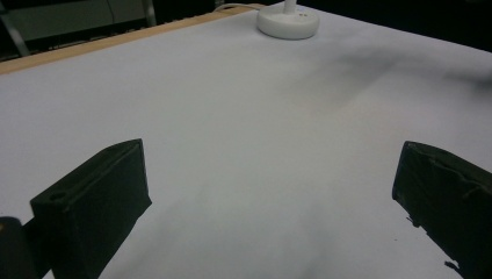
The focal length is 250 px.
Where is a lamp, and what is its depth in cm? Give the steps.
Position in the image: (288, 22)
Endpoints: (257, 20), (319, 20)
Size in pixels = 319 - 257 = 62 px
Physical size ≈ 11.4 cm
Depth = focal length * physical size / size in pixels = 250 * 11.4 / 62 = 46.0 cm
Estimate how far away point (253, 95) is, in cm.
30.4
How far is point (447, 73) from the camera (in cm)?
37.8
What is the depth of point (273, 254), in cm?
16.1
